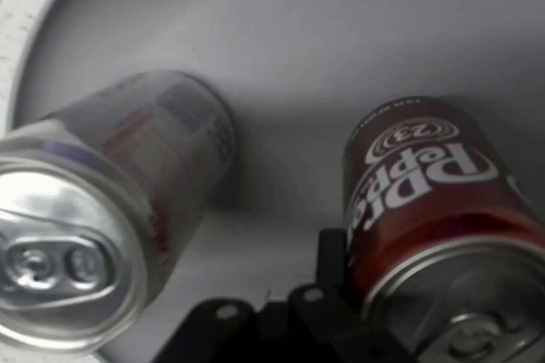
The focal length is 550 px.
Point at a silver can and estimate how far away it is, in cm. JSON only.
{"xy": [62, 219], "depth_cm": 12.7}
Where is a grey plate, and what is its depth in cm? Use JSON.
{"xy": [322, 23], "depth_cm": 21.1}
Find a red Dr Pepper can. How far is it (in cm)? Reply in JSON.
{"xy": [463, 273], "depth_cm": 12.6}
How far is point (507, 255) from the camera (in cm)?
12.4
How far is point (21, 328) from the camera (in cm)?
13.7
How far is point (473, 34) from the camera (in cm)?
21.4
